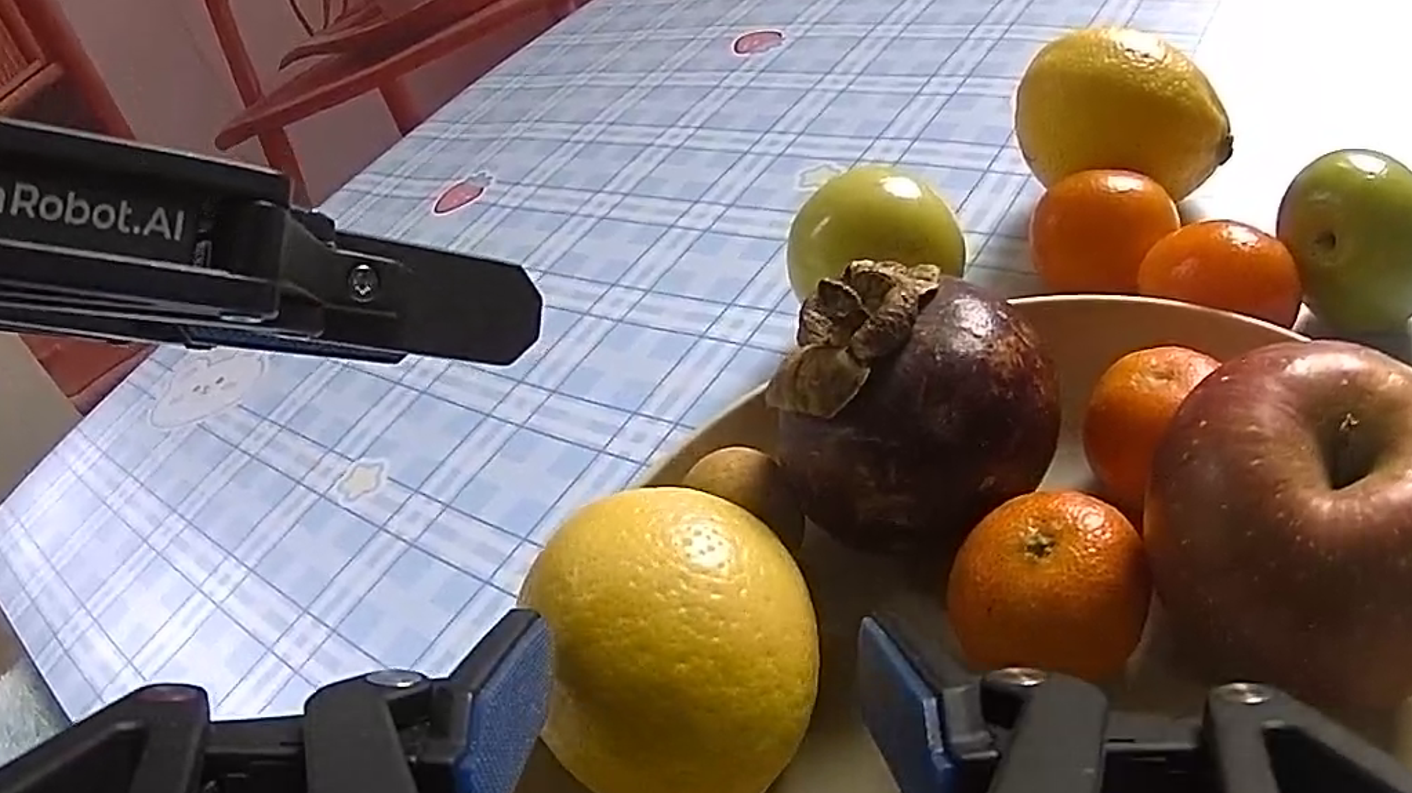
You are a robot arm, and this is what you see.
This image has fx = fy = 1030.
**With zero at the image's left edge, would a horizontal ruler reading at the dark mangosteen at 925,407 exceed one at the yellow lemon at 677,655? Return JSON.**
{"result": "yes"}

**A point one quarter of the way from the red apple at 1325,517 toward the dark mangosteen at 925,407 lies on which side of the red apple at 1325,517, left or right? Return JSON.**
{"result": "left"}

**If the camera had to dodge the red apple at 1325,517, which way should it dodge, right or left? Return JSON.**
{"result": "left"}

